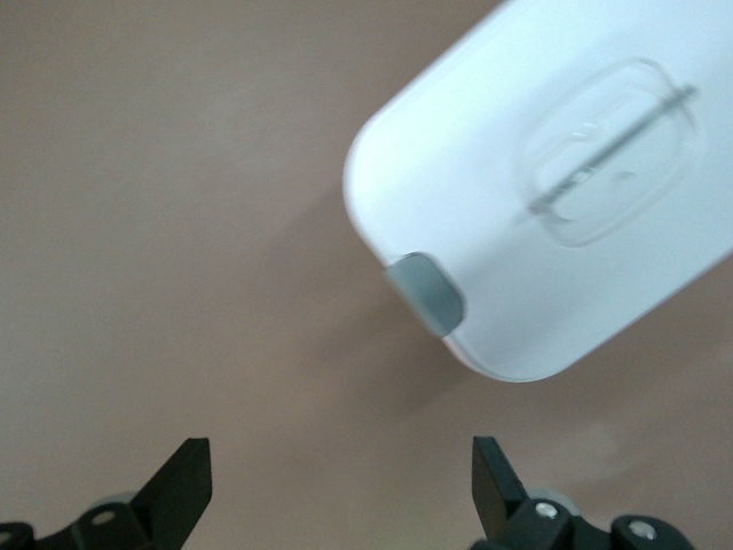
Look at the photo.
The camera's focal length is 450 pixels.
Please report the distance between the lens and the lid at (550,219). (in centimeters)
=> 31.1
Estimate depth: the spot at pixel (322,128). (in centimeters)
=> 42.3
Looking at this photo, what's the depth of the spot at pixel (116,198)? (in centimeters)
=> 43.0
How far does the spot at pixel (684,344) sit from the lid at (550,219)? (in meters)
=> 0.336
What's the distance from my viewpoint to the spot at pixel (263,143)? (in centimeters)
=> 42.4
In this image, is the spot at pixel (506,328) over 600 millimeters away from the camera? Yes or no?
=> no
